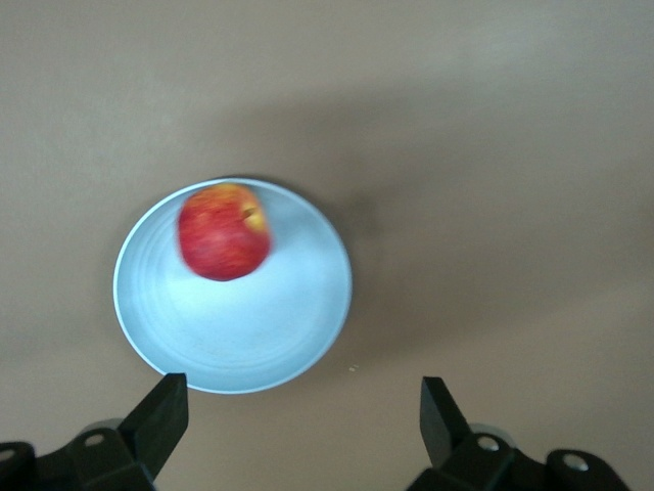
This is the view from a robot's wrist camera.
Query: to point at the apple how must the gripper move in left right and up down
Reply in plain English.
Result: Adjust 6.6 centimetres left and 6.5 centimetres up.
Query: Determine whether the blue plate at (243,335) is within 10 centimetres of the end-effector fingertips.
Result: no
Query: Find the distance between the apple and the camera. Reply in plain English.
Result: Its depth is about 28.2 centimetres.
